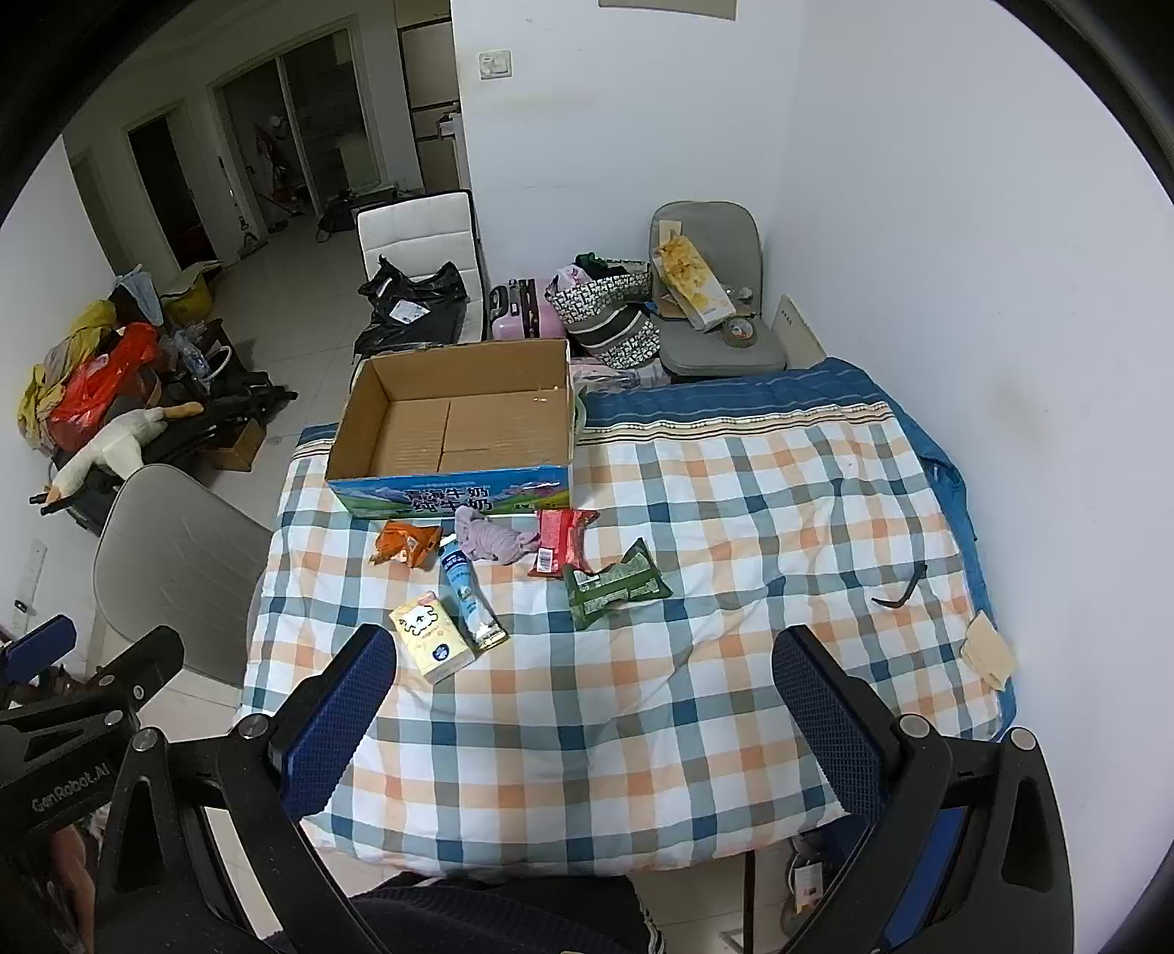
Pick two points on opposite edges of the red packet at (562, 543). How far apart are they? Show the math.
Real size ≈ 9.0 cm
Endpoints: (559, 577), (567, 507)
Size in the image = √((567 − 559)² + (577 − 507)²) = 70 px
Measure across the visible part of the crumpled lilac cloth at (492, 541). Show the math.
Real size ≈ 10.1 cm
Endpoints: (453, 526), (526, 554)
Size in the image = √((526 − 453)² + (554 − 526)²) = 78 px
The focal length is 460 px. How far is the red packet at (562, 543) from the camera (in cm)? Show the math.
Distance from the camera = focal length × real size ÷ size in the image = 460 × 9.0 ÷ 70 = 59.1 cm
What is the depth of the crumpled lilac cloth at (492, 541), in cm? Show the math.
Distance from the camera = focal length × real size ÷ size in the image = 460 × 10.1 ÷ 78 = 59.6 cm
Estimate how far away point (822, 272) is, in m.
0.988
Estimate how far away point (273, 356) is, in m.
1.995
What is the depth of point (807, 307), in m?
1.103
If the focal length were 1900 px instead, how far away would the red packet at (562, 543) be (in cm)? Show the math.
Distance from the camera = focal length × real size ÷ size in the image = 1900 × 9.0 ÷ 70 = 244.3 cm
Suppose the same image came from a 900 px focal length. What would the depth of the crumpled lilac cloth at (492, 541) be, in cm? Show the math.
Distance from the camera = focal length × real size ÷ size in the image = 900 × 10.1 ÷ 78 = 116.5 cm
